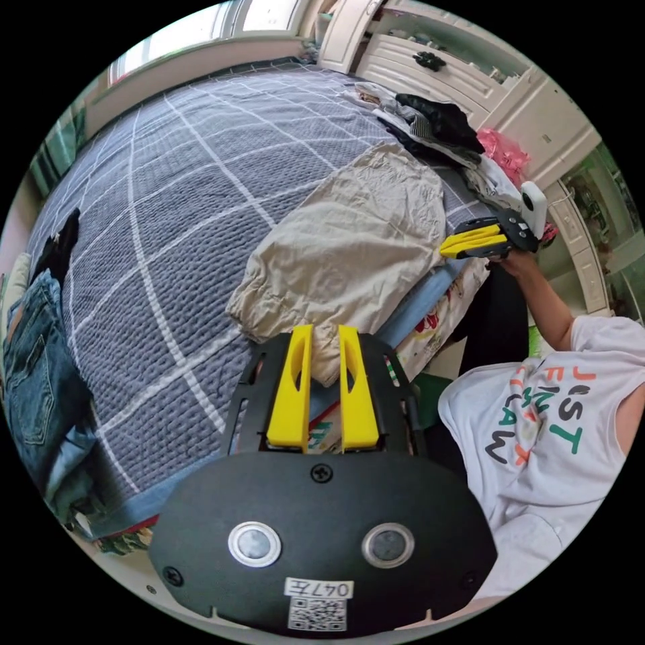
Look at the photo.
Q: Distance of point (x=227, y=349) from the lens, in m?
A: 0.176 m
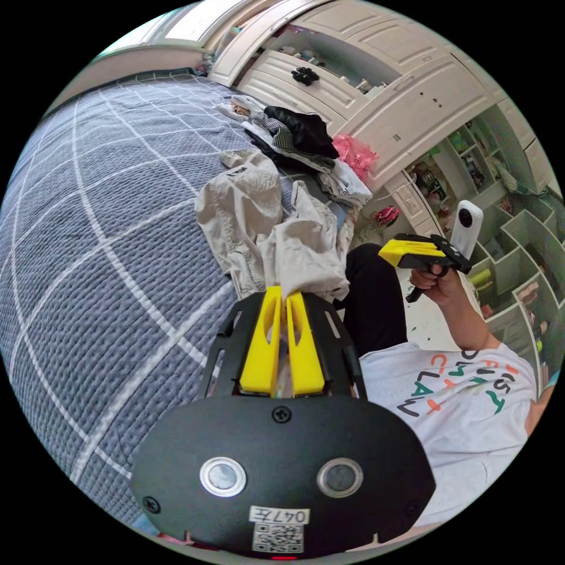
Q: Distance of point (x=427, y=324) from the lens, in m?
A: 0.919 m
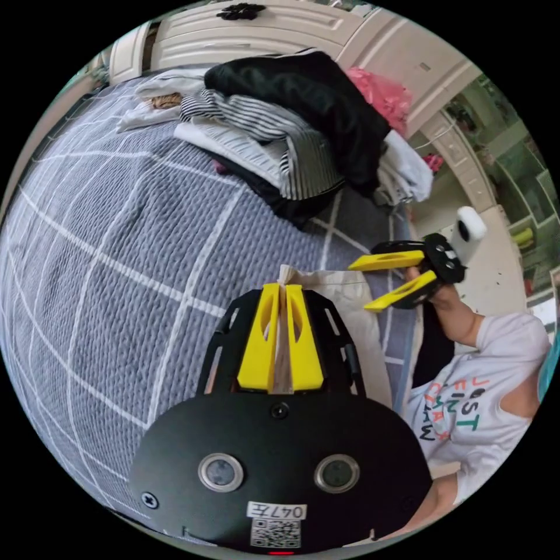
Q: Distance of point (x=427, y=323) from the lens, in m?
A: 0.291 m
